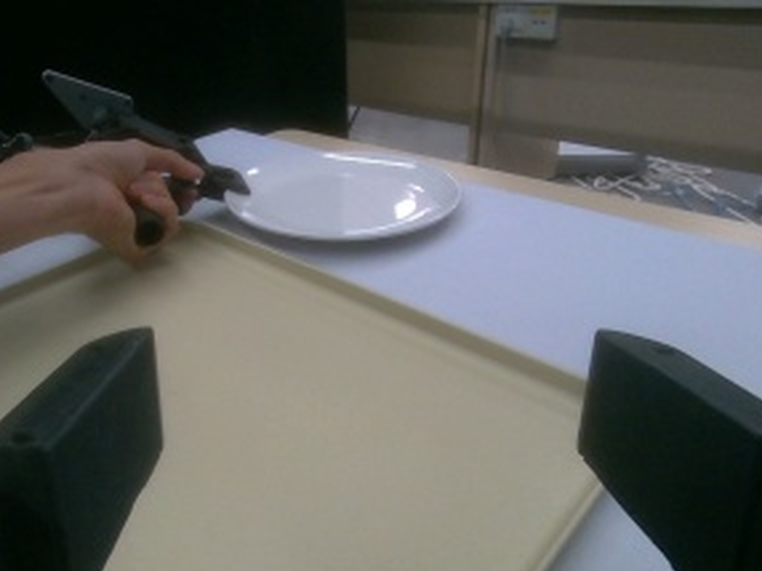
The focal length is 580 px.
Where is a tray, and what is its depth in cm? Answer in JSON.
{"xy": [369, 492], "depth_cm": 25.0}
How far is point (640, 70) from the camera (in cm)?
103.1
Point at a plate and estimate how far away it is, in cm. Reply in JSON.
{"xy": [331, 196], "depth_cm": 51.8}
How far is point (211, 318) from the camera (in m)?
0.368
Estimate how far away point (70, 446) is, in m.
0.066
